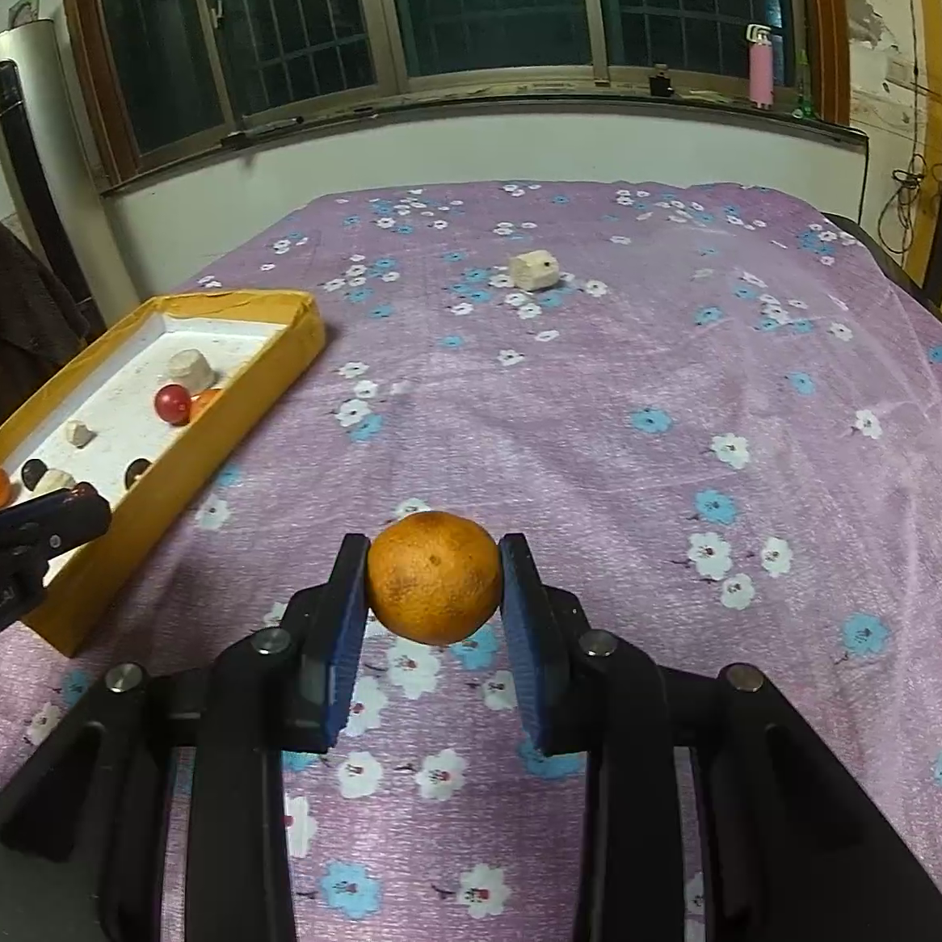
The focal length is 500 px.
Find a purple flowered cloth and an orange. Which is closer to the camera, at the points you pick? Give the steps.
Purple flowered cloth: at (729, 440), depth ≈ 23.9 cm
Orange: at (434, 578), depth ≈ 9.7 cm
Comparison: 9.7 < 23.9
Closer to the camera: orange
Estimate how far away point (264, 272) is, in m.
0.543
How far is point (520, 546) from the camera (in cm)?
10.7
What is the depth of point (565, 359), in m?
0.315
